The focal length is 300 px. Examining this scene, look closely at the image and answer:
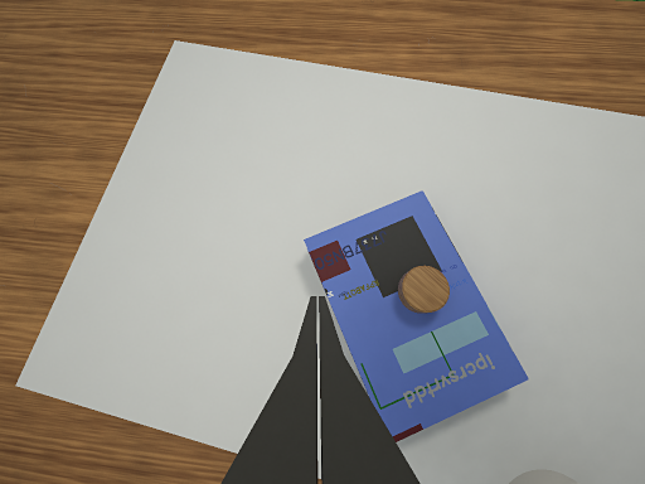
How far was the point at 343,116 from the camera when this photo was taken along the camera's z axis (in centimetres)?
34.3

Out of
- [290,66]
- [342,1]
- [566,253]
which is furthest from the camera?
[342,1]

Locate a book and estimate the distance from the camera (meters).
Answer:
(401, 340), 0.246 meters

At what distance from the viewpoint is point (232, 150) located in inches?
13.25

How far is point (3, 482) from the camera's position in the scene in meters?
0.260

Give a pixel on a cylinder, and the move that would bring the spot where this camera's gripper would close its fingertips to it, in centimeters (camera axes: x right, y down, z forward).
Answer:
[423, 290], offset (8.1, 0.9, 11.1)

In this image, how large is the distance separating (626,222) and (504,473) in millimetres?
263

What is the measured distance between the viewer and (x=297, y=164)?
12.94 inches

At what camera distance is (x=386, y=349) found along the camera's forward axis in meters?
0.245

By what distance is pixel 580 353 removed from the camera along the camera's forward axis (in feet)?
0.878

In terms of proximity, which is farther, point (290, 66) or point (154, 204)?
point (290, 66)

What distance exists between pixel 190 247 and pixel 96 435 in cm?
18.3

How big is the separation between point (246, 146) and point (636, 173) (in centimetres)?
41.2

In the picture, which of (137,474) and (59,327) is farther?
(59,327)

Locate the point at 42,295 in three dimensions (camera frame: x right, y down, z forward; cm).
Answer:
(-28.2, 5.4, 30.3)

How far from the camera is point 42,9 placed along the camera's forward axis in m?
0.408

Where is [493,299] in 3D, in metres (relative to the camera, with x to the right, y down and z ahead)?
(0.161, 0.054, 0.283)

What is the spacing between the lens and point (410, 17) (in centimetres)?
37.9

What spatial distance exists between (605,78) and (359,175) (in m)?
0.306
